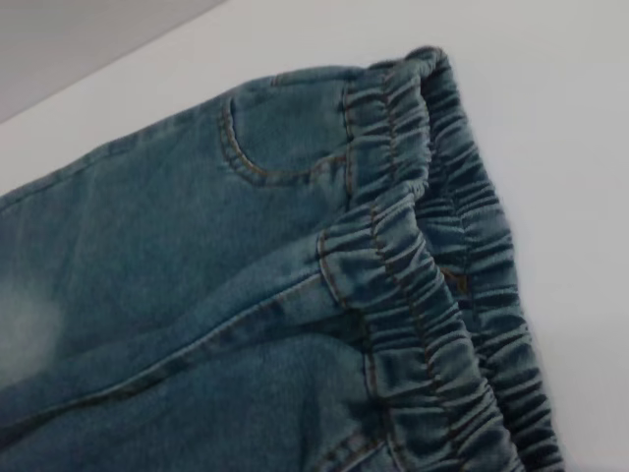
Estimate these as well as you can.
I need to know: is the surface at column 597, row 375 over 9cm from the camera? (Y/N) Y
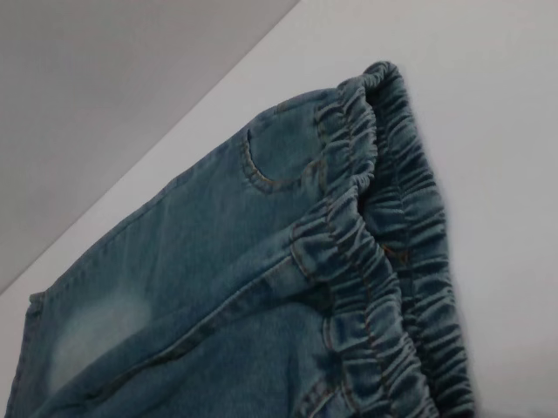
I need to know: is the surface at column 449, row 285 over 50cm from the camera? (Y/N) N
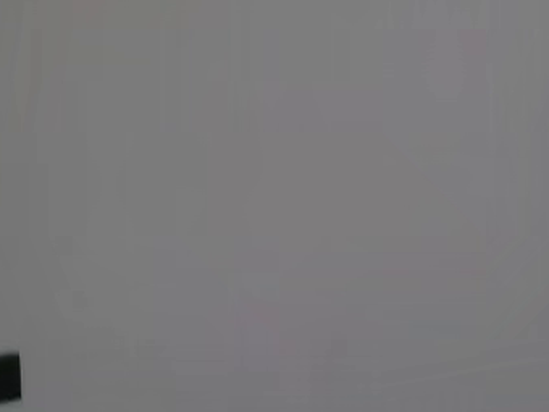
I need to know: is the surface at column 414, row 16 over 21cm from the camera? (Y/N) Y
